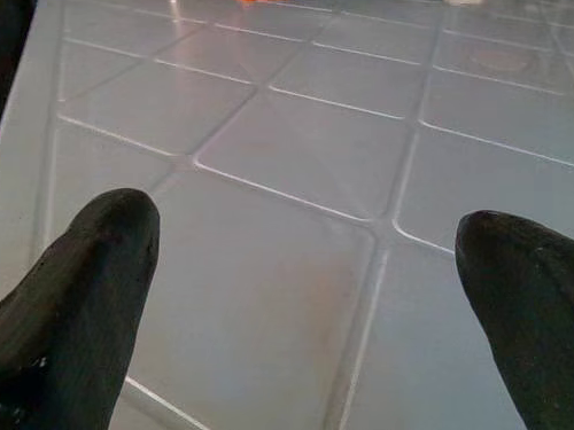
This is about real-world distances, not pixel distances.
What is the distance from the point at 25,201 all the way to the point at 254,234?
0.347 feet

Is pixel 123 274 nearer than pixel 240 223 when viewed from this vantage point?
Yes

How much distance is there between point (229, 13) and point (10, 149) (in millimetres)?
296

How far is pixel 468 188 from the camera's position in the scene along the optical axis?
0.225 metres

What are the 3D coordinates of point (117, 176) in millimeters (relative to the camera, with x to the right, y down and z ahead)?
(-82, -19, 225)

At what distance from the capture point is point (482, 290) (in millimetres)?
94

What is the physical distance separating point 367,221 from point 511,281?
11.9 cm

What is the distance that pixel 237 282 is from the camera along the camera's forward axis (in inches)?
6.73

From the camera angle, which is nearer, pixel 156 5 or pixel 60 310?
pixel 60 310

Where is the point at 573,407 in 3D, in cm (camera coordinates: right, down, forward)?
(4.1, 2.7, 6.8)

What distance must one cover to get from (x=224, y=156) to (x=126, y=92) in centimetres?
10.9

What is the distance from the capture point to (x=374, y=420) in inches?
5.18

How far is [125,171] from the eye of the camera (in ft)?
0.747

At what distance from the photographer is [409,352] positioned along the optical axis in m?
0.149

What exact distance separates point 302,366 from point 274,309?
0.078 feet

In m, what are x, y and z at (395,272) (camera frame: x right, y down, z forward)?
(0.041, 0.022, 0.178)

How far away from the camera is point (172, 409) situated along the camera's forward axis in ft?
0.432

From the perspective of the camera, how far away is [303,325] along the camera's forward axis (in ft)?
0.514

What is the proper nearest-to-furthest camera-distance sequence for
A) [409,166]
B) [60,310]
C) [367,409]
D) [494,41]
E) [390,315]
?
1. [60,310]
2. [367,409]
3. [390,315]
4. [409,166]
5. [494,41]

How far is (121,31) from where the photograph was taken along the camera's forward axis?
0.412 meters

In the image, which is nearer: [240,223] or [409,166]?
[240,223]

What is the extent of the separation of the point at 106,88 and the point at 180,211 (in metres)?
0.154

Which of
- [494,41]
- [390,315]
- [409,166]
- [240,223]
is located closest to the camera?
[390,315]
